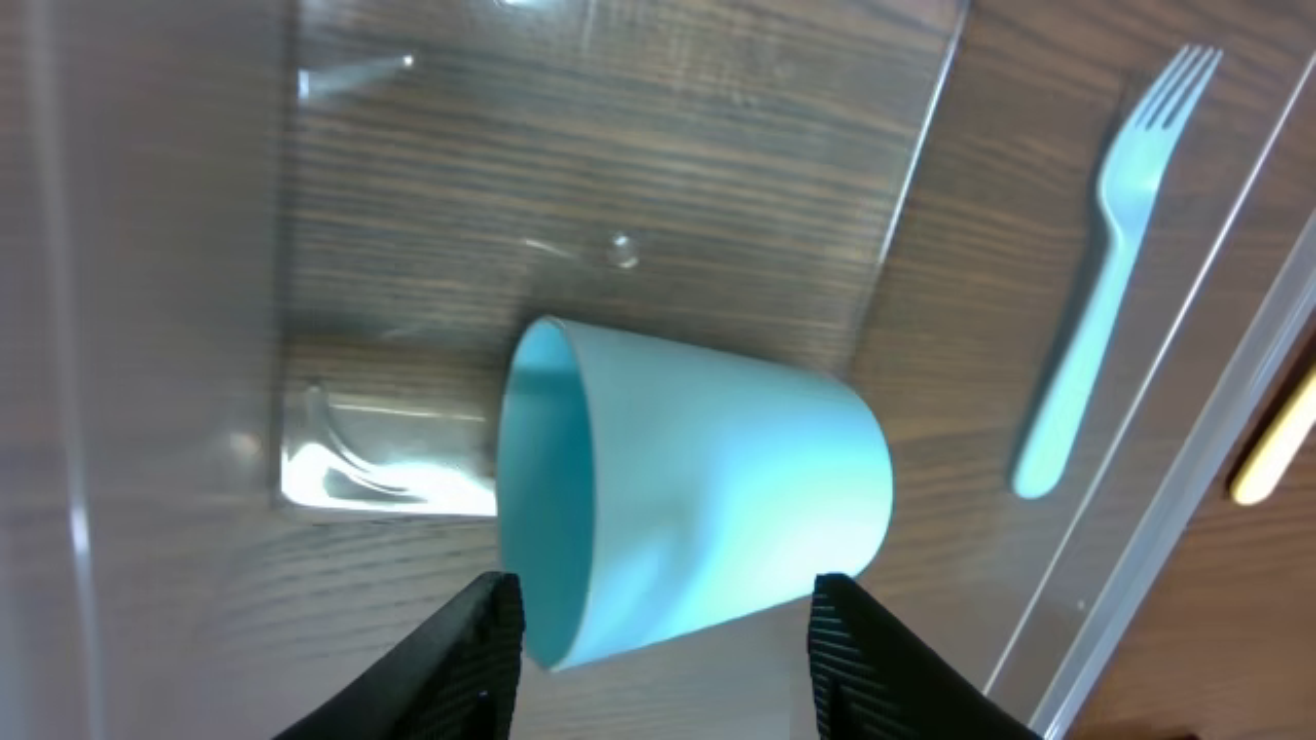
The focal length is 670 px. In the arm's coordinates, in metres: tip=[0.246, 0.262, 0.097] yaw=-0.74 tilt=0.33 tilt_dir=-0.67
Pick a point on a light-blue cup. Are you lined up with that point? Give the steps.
Light-blue cup: at (700, 494)
Spot straight below the gripper: (542, 373)
Error right in the picture ≈ 0.022 m
Error up in the picture ≈ -0.007 m
Picture right, in the arm's axes = (cos(yaw), sin(yaw)) = (cos(-0.74), sin(-0.74)) = (0.738, -0.674)
Picture up, in the arm's axes = (-sin(yaw), cos(yaw)) = (0.674, 0.738)
Move = error right * picture right + error up * picture up = 0.022 * (0.738, -0.674) + (-0.007) * (0.674, 0.738) = (0.012, -0.020) m
Target = tip + move = (0.246, 0.262) + (0.012, -0.020) = (0.258, 0.242) m
Length of the move = sqrt(0.012^2 + (-0.020)^2) = 0.023 m
Lined up (within 0.02 m)? 0.023 >= 0.02, so no
